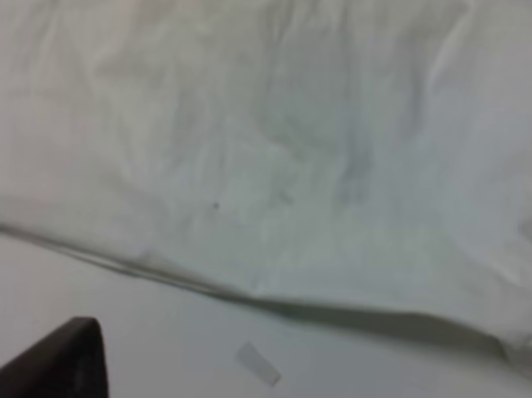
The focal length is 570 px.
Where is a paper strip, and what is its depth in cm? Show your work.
Position in the image: (258, 364)
Edges: (240, 347), (276, 383)
Size in the image = sqrt((276 - 240)**2 + (383 - 347)**2) = 51 px
Actual size ~ 3.1 cm
Depth = focal length * actual size / size in the image = 570 * 3.1 / 51 = 34.6 cm
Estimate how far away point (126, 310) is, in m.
0.374
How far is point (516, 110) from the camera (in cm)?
37.9
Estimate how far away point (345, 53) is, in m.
0.406
